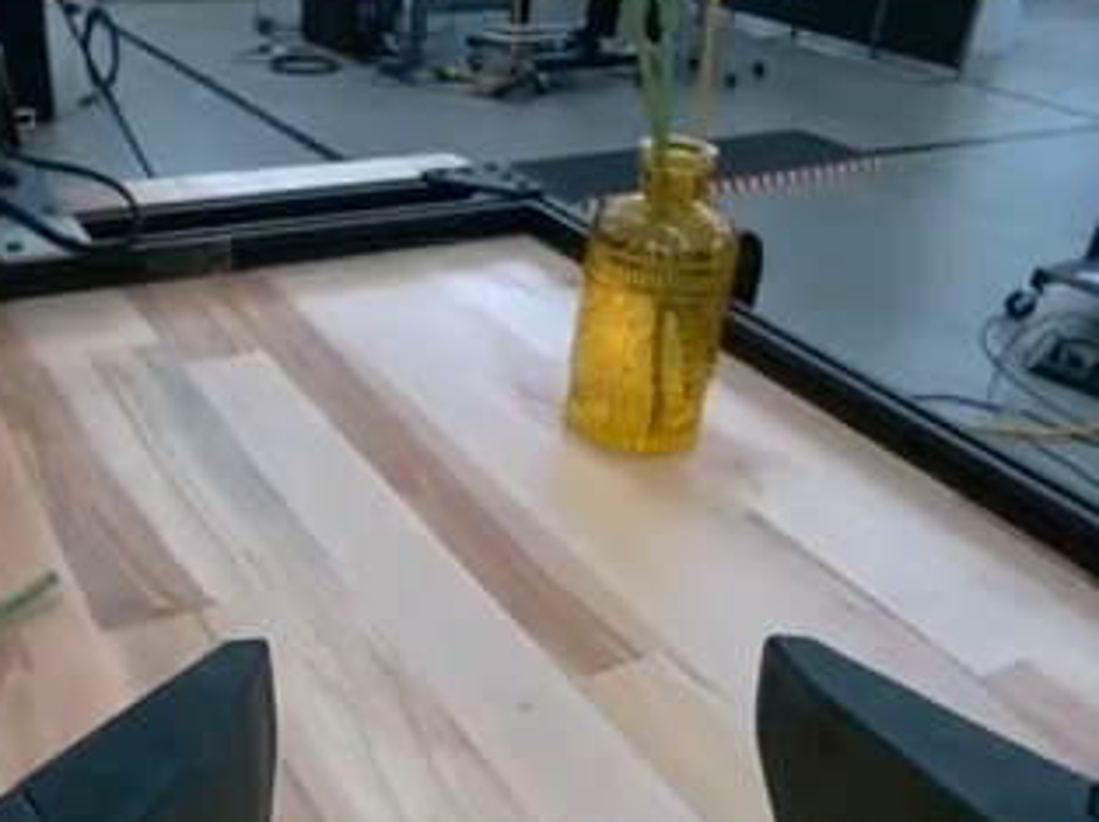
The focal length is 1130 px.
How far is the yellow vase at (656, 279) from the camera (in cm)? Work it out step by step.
Physical span ≈ 13.3 cm
Edges: (626, 449), (682, 139)
Span in the image = sqrt((682 - 626)^2 + (449 - 139)^2) = 315 px
Depth = focal length * physical span / span in the image = 1130 * 13.3 / 315 = 47.7 cm
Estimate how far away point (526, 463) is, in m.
0.490
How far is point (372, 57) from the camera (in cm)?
495.8
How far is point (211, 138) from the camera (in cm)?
375.8
